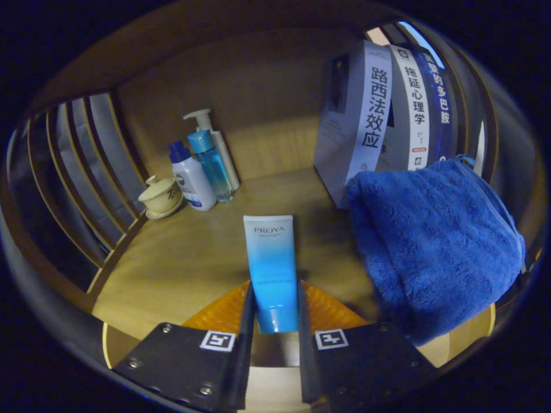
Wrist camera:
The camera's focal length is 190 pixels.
1. Tell me how far it is between the saucer at <162, 215> and the blue towel at <434, 252>. Measure in inches. Digits only.
14.9
2. Does the blue tube at <270, 264> measure less than 2.2 inches from side to side? (Y/N)
Y
3. I'm trying to tell which is farther from the camera, the blue towel at <434, 252> or the saucer at <162, 215>.
saucer
